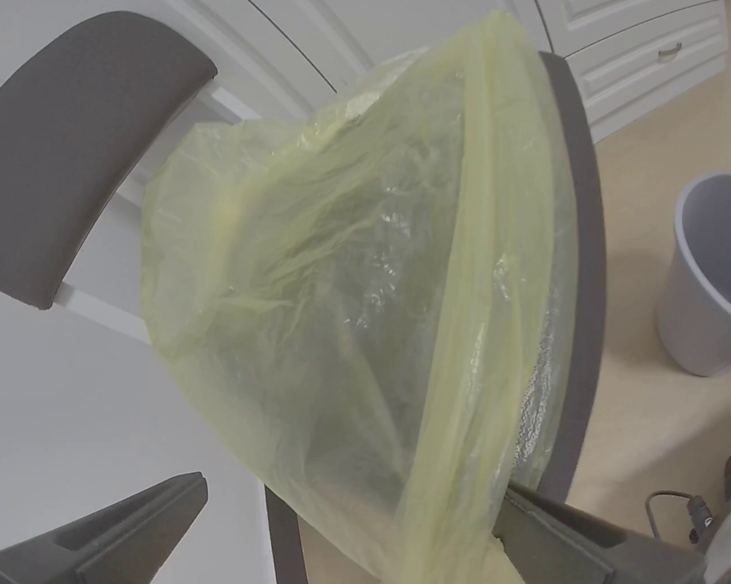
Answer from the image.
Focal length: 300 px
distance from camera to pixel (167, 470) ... 426 millimetres
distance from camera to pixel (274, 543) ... 492 millimetres
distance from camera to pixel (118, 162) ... 253 millimetres
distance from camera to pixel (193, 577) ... 318 millimetres
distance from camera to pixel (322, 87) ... 434 millimetres
